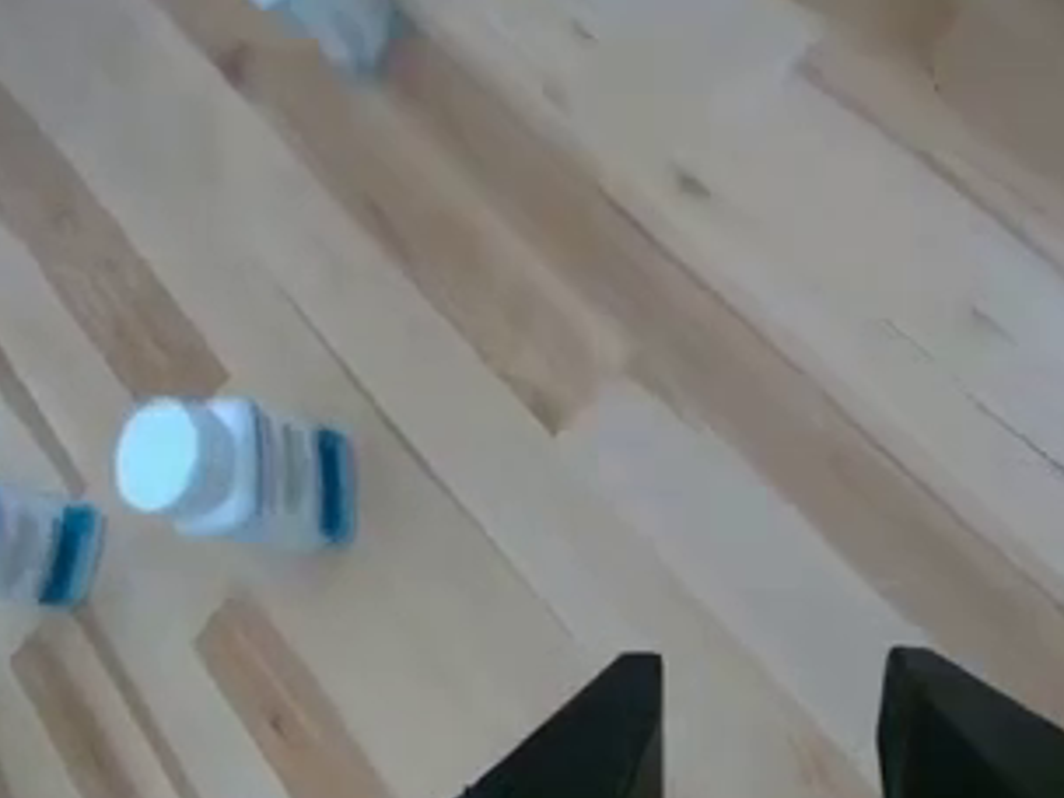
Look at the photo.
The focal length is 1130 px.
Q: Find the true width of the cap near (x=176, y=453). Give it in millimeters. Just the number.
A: 42
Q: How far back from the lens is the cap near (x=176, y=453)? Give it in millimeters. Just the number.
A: 384
